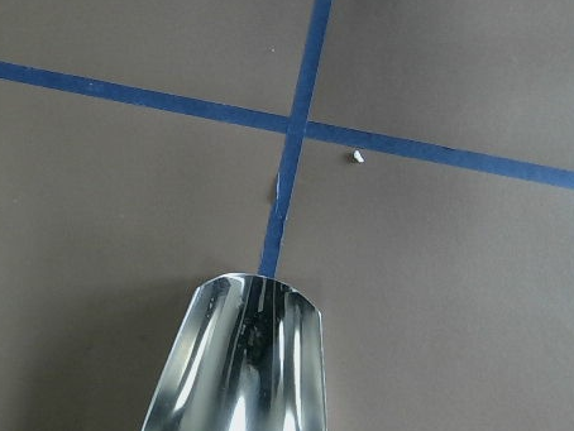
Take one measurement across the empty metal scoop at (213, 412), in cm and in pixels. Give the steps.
True span ≈ 9.7 cm
Opposite edges: (148, 412), (325, 412)
Span in pixels = 325 - 148 = 177 px
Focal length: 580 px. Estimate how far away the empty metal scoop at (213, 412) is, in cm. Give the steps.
Distance from the camera = focal length × true span / span in pixels = 580 × 9.7 / 177 = 31.8 cm
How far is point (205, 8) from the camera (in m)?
0.344
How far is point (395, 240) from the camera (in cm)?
33.9
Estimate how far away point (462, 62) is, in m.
0.340
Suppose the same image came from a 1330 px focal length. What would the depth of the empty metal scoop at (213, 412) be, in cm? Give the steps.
Distance from the camera = focal length × true span / span in pixels = 1330 × 9.7 / 177 = 72.9 cm
